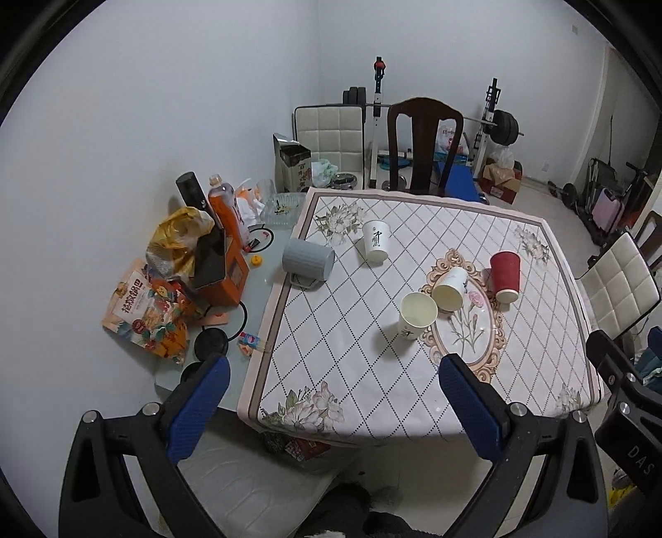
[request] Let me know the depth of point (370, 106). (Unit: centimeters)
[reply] 169.9 centimeters
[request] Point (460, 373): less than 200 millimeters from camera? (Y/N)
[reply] Y
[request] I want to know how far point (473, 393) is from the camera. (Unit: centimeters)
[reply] 7.7 centimeters
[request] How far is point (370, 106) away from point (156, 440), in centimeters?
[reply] 223.1 centimeters
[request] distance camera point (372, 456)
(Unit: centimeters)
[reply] 88.2 centimeters
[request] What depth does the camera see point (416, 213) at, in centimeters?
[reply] 71.8 centimeters
